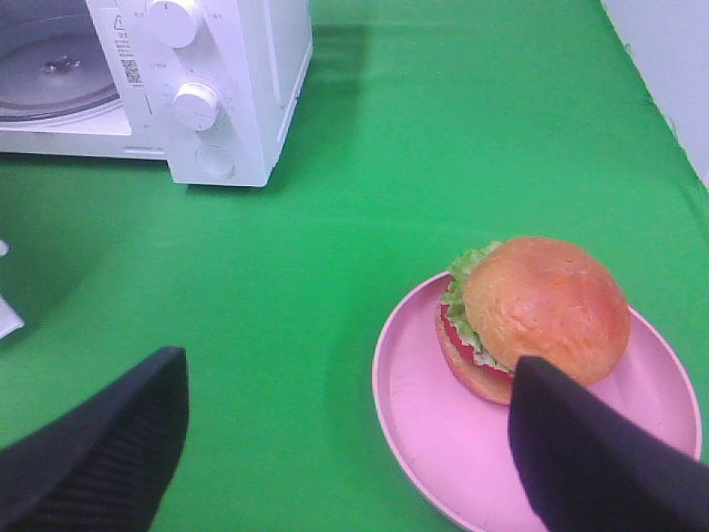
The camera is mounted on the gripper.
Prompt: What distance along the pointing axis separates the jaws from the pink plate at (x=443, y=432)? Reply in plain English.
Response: About 19.2 centimetres, forward only.

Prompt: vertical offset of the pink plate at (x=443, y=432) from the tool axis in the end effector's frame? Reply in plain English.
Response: 17.1 centimetres down in the wrist view.

